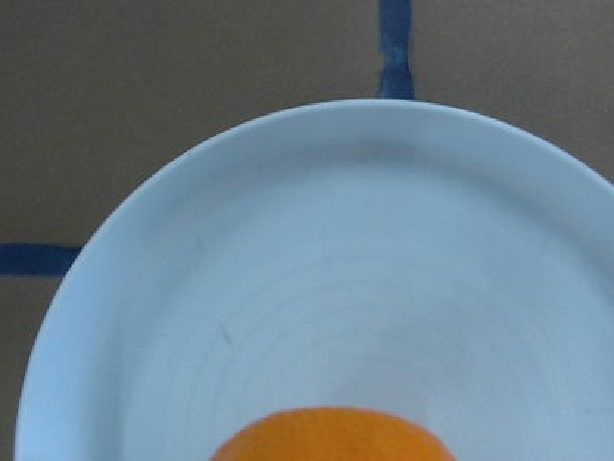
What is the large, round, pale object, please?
A plate.
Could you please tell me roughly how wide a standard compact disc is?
About 12 centimetres.
Estimate the true distance between point column 296, row 130 and point column 566, row 333. A rough figure will do.
around 9 cm
depth from camera for point column 296, row 130
A rough figure will do.
around 19 cm
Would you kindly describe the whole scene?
A pale round plate sits on a brownish surface marked with strips of blue tape. A rounded orange object is partly visible at the bottom edge of the photo, over the plate.
Could you tell me how far apart the plate at column 365, row 271 and point column 279, row 0 really are? A rough figure will do.
around 9 cm
What's the distance to the plate at column 365, row 271 from the camera position? A rough figure will do.
around 20 cm
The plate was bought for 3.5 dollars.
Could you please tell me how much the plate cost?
3.5 dollars.
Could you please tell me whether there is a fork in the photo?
No, there is no fork in view.
